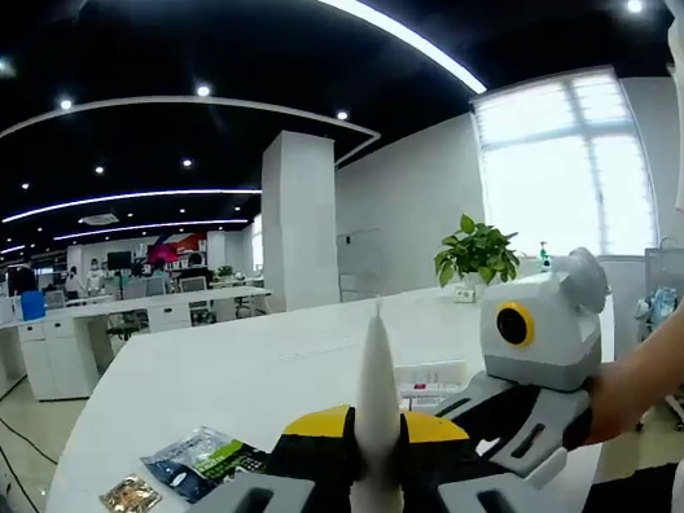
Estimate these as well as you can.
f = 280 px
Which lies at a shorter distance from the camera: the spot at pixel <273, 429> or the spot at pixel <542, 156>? spot at pixel <273, 429>
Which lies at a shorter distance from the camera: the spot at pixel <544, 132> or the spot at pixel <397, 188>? spot at pixel <544, 132>
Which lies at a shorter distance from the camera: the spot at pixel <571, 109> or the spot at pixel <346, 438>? spot at pixel <346, 438>
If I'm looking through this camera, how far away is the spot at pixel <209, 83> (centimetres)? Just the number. 200
